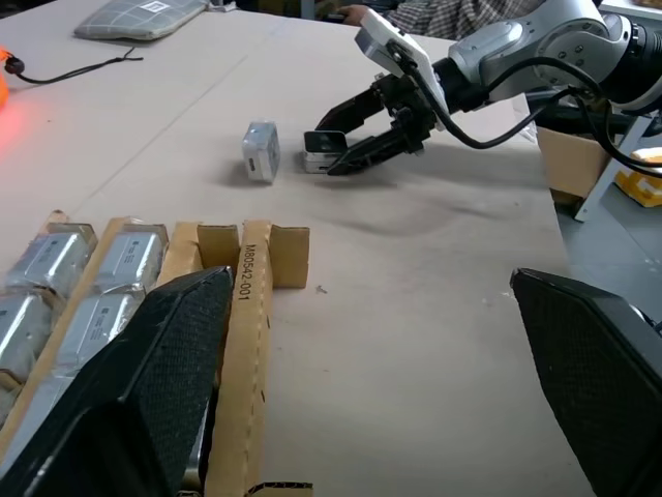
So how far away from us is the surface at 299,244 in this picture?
25.4 centimetres.

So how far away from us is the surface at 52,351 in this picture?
18.4 centimetres.

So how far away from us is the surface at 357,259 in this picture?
30.0 centimetres.

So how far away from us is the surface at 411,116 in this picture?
33.4 centimetres.

